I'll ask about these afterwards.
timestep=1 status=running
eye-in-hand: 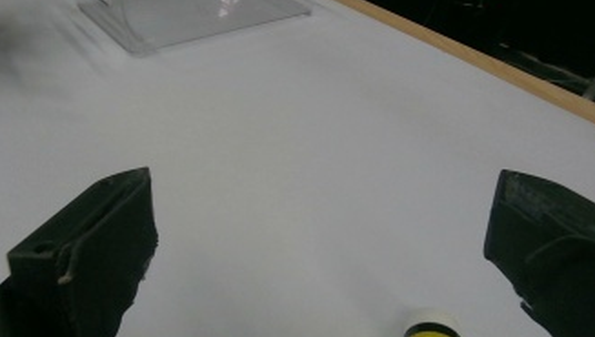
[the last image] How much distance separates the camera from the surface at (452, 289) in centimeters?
22.7cm or so.

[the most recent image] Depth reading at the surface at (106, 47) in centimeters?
39.3cm, roughly.

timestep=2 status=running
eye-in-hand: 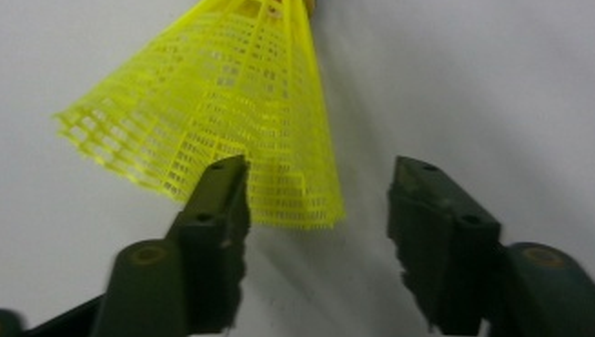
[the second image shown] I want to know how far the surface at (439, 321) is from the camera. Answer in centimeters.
That's 7.4cm.

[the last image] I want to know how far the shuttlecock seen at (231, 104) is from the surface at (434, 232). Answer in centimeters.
It comes to 4.7cm.

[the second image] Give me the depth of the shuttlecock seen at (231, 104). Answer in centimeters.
Roughly 8.2cm from the viewpoint.

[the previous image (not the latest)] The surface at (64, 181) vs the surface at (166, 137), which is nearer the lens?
I'd say the surface at (64, 181).

